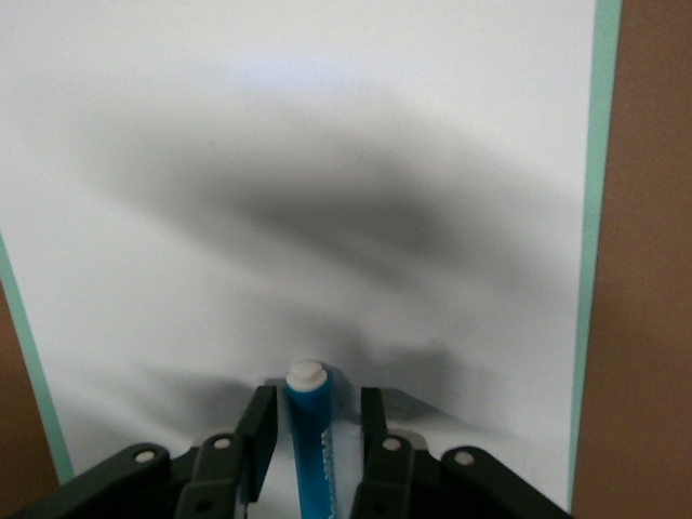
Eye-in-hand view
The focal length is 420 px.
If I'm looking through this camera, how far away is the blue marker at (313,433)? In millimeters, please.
roughly 156 millimeters

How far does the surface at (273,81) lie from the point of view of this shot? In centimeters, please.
roughly 13.6 centimeters

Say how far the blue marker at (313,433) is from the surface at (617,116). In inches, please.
roughly 6.0 inches

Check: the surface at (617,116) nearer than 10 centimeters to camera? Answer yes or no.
no

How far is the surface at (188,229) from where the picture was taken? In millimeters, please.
roughly 150 millimeters

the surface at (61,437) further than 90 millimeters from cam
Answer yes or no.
yes

